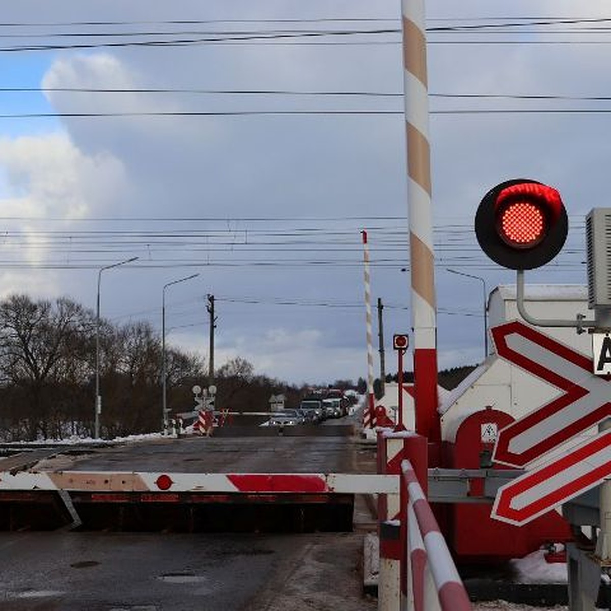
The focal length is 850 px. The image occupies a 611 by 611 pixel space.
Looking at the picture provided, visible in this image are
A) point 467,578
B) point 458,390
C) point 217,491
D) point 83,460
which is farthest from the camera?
point 83,460

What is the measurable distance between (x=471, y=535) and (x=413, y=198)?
2.77 metres

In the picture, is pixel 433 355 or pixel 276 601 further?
pixel 276 601

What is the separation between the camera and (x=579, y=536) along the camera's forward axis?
152 inches

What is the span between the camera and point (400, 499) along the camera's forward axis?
14.2 ft

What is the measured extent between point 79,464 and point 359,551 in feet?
40.0

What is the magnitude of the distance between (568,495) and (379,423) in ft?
67.9

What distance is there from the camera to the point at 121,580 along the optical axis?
24.7 feet

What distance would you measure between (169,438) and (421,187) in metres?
29.5

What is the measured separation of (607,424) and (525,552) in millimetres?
3515

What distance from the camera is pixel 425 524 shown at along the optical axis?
242cm

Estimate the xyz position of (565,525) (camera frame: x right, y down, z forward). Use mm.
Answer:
(1963, 1660, 6406)

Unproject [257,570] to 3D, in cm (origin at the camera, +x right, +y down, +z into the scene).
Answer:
(-46, 251, 804)

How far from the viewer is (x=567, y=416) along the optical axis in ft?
12.5

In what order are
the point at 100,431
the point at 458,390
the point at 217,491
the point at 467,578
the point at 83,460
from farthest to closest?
the point at 100,431 → the point at 83,460 → the point at 458,390 → the point at 467,578 → the point at 217,491

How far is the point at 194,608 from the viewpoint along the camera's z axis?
21.9 ft

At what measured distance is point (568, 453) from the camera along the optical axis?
3.55m

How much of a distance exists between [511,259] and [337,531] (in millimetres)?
6694

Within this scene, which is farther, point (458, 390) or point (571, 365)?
point (458, 390)

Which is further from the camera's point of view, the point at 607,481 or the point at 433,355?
the point at 433,355

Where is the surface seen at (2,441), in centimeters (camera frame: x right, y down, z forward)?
(-2351, 1052, 6575)

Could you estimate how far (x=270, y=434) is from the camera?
35656 millimetres

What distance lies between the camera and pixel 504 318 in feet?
34.7
